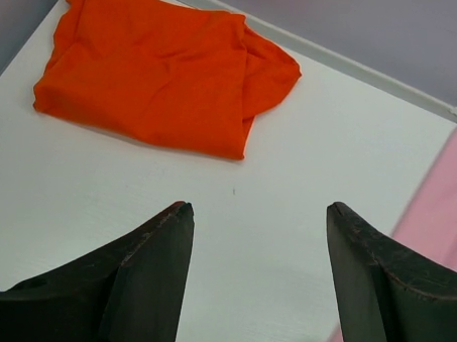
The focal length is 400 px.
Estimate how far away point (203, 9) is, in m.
0.518
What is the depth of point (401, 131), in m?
0.578
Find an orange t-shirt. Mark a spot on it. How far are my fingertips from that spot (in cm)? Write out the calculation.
Where the fingertips would meet: at (260, 208), depth ≈ 14.9 cm
Orange t-shirt: at (158, 64), depth ≈ 46.1 cm
Ahead = object depth − fingertip depth = 46.1 − 14.9 = 31.2 cm
Right of the fingertips ≈ -13.2 cm
Down from the fingertips ≈ -13.5 cm
Straight-line distance = √(ahead² + right² + down²) = √(31.2² + (-13.2)² + (-13.5)²) = 36.5 cm
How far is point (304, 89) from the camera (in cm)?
55.3
